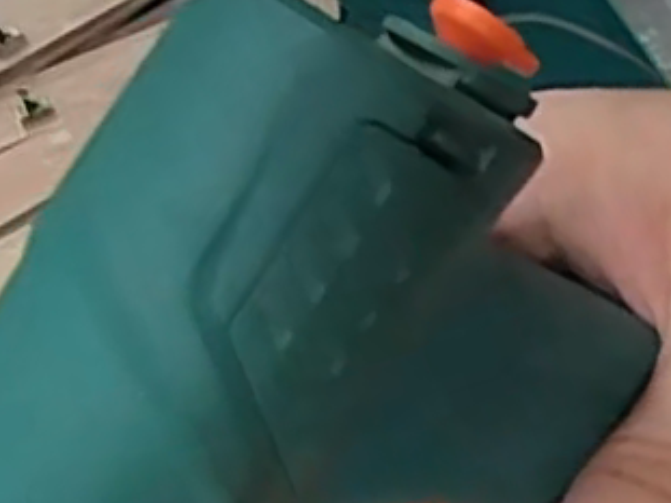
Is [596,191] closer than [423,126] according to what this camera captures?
No

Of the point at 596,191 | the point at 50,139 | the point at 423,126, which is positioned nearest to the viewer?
the point at 423,126

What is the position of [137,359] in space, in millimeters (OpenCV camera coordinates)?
(-20, 11, 139)

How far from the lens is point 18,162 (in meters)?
0.362

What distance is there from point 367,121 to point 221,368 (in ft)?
0.096

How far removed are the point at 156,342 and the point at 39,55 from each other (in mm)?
248

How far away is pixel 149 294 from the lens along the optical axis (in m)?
0.138

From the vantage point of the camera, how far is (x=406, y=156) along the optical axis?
0.139m

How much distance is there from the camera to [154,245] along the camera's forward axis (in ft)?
0.456

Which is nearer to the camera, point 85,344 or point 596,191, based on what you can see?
point 85,344

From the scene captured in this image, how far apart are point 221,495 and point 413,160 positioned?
0.041 meters

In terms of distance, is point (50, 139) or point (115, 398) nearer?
point (115, 398)

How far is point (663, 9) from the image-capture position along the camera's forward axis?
788mm

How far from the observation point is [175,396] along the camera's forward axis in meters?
0.140

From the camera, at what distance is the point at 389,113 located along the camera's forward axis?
13.7cm

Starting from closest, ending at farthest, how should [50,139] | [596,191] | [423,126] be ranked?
[423,126] → [596,191] → [50,139]

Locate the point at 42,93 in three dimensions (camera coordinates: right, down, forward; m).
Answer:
(-0.079, -0.043, 0.373)

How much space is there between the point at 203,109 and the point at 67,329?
27 mm

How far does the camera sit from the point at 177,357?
0.456ft

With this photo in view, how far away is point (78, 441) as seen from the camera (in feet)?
0.462

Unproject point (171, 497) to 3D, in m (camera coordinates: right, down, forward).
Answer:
(-0.017, 0.026, 0.144)
